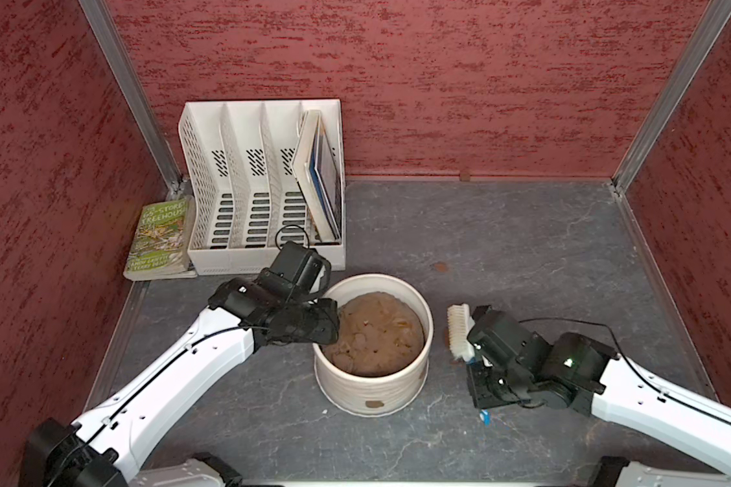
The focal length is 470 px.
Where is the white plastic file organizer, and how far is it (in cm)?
(244, 201), 117.6 cm
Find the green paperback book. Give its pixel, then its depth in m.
(161, 249), 1.037 m
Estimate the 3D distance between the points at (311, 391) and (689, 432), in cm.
61.3
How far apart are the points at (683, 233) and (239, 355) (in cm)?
98.3
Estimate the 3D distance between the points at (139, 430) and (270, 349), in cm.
51.4
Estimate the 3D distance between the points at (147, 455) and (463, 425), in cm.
56.6
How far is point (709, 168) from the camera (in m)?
0.956
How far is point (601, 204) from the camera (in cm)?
119.0
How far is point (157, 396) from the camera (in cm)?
45.5
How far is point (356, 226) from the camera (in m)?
1.144
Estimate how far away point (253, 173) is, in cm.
116.0
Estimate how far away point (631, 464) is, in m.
0.657
